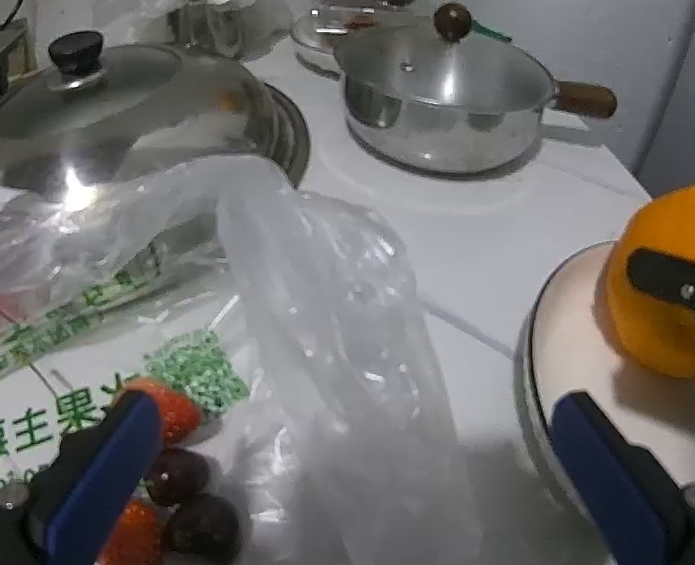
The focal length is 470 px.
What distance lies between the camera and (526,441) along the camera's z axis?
196mm

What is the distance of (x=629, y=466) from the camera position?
0.247 ft

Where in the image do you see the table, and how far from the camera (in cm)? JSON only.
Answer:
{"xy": [472, 244], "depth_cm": 28.1}

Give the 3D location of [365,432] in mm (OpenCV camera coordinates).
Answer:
(5, 47, 142)

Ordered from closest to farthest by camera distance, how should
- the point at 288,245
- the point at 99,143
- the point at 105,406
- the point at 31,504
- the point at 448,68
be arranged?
the point at 31,504 < the point at 288,245 < the point at 105,406 < the point at 99,143 < the point at 448,68

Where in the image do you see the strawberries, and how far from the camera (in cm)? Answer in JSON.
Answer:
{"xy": [175, 413], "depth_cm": 17.0}

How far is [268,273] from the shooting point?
166mm

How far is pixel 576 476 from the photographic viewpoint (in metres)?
0.095

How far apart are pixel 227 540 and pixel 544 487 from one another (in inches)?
5.25

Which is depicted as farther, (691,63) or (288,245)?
(691,63)

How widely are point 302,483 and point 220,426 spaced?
1.76 inches

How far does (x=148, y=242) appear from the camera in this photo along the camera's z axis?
7.27 inches

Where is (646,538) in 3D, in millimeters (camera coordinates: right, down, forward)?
(53, 46, 63)

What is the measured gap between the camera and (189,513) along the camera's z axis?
150mm

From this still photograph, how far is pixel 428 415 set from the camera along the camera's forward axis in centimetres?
14.1

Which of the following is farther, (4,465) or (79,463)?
(4,465)

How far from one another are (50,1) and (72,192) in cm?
40.8

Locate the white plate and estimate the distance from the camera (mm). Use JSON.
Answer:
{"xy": [572, 305], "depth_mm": 226}

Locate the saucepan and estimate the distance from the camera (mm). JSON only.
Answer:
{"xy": [449, 113], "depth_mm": 273}

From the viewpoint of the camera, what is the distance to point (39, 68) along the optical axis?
0.488m

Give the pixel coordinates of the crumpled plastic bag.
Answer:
[172, 375]

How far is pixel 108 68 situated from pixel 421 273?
0.865ft

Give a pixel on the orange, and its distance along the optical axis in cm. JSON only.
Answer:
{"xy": [674, 339], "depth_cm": 17.2}
